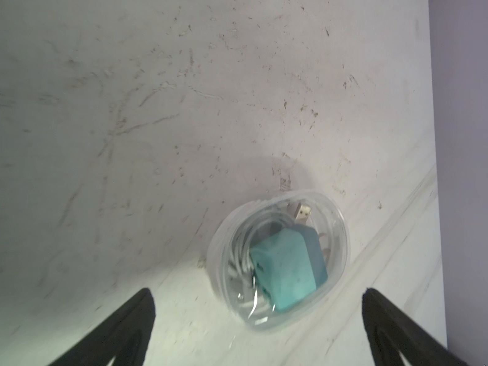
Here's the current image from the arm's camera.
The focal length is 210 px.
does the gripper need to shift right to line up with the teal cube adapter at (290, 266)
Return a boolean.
True
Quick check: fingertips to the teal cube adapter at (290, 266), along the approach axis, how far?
~0.04 m
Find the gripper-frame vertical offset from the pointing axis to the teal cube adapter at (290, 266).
0.02 m down
